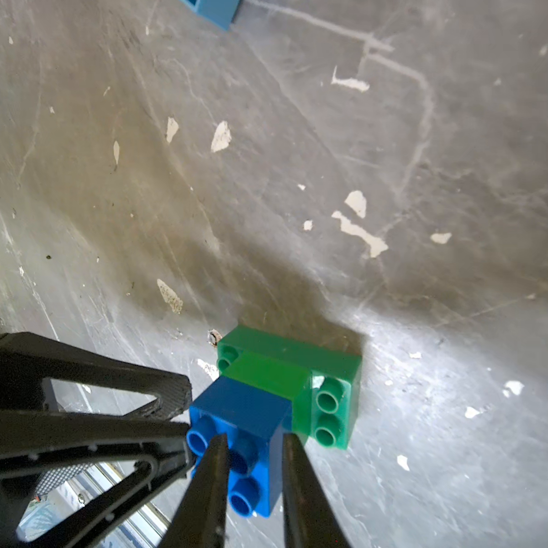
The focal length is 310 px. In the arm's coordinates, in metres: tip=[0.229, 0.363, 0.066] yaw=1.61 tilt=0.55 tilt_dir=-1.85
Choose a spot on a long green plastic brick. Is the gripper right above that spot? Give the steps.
Long green plastic brick: pixel (335, 368)
Spot straight below the gripper: (251, 451)
Error right in the image ≈ 0.012 m
Error up in the image ≈ 0.007 m
Image right, in the arm's axes = (cos(yaw), sin(yaw)) = (cos(1.61), sin(1.61)) = (-0.039, 0.999)
Image up, in the arm's axes = (-sin(yaw), cos(yaw)) = (-0.999, -0.039)
Move = error right · image right + error up · image up = 0.012 · (-0.039, 0.999) + 0.007 · (-0.999, -0.039) = (-0.007, 0.012) m
Goal = tip + move = (0.229, 0.363) + (-0.007, 0.012) = (0.222, 0.375) m
Length of the move = √((-0.007)² + 0.012²) = 0.014 m
Lined up (within 0.02 m)? 0.014 < 0.02, so yes
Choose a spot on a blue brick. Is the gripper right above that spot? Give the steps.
Blue brick: pixel (235, 409)
Spot straight below the gripper: (251, 451)
Error right in the image ≈ -0.010 m
Error up in the image ≈ 0.006 m
Image right, in the arm's axes = (cos(yaw), sin(yaw)) = (cos(1.61), sin(1.61)) = (-0.039, 0.999)
Image up, in the arm's axes = (-sin(yaw), cos(yaw)) = (-0.999, -0.039)
Move = error right · image right + error up · image up = -0.010 · (-0.039, 0.999) + 0.006 · (-0.999, -0.039) = (-0.006, -0.010) m
Goal = tip + move = (0.229, 0.363) + (-0.006, -0.010) = (0.223, 0.353) m
Length of the move = √((-0.006)² + (-0.010)²) = 0.012 m
Lined up (within 0.02 m)? 0.012 < 0.02, so yes
